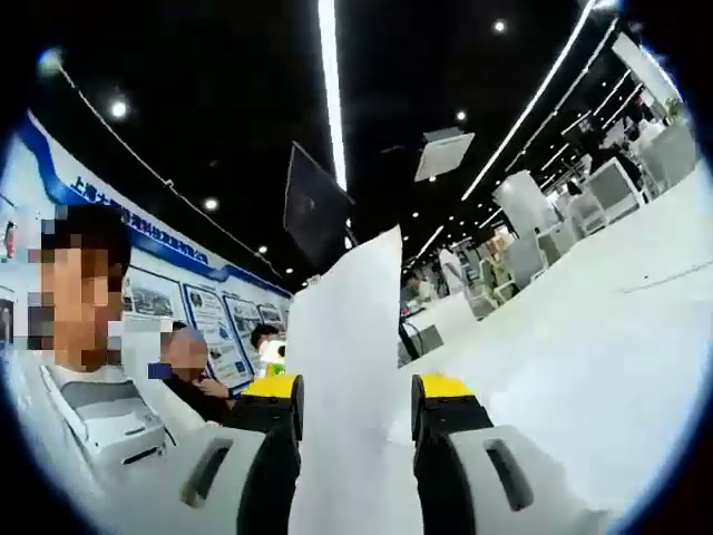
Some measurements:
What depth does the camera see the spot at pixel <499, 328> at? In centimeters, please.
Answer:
Roughly 44.9 cm
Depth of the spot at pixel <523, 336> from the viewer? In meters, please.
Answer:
Roughly 0.328 m
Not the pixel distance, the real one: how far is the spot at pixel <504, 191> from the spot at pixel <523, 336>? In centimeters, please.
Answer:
Roughly 695.4 cm
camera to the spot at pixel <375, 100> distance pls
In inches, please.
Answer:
Roughly 83.5 in
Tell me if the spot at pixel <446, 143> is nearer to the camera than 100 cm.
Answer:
Nope
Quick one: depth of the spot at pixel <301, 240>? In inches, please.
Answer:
Roughly 47.0 in
